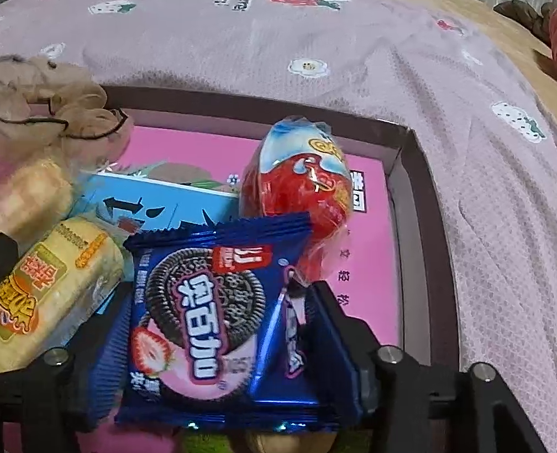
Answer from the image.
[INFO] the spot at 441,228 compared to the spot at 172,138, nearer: The spot at 441,228
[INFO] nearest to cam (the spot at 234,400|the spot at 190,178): The spot at 234,400
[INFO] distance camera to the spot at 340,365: 8.0 centimetres
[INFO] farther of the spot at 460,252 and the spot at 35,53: The spot at 35,53
